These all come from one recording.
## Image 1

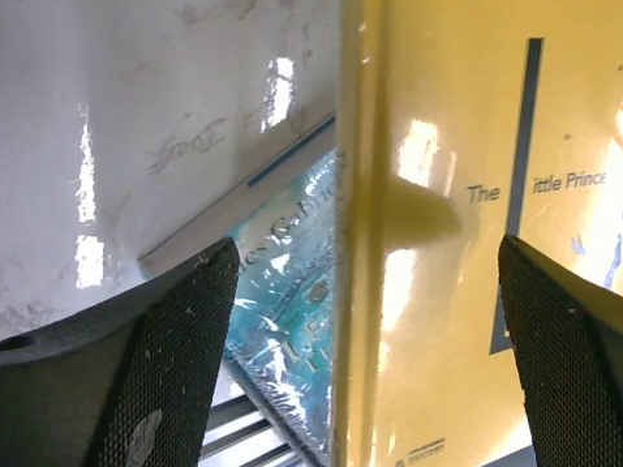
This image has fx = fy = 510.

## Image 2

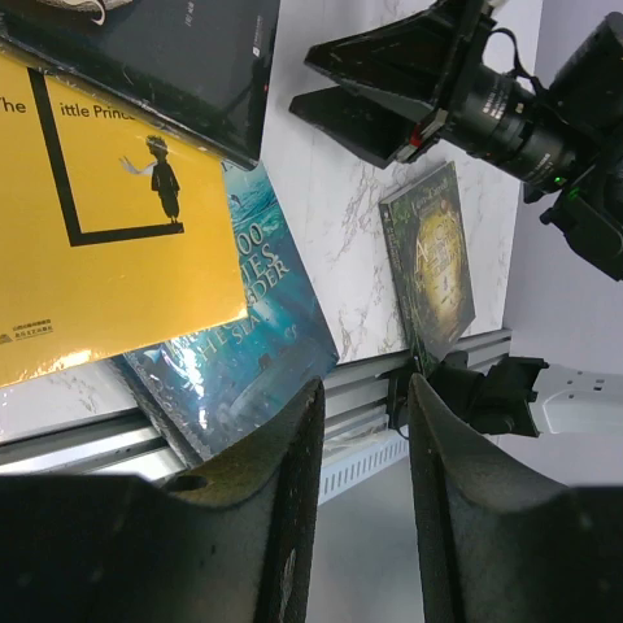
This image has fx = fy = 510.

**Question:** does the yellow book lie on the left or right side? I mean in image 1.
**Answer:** right

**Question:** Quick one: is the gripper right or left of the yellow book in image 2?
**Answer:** right

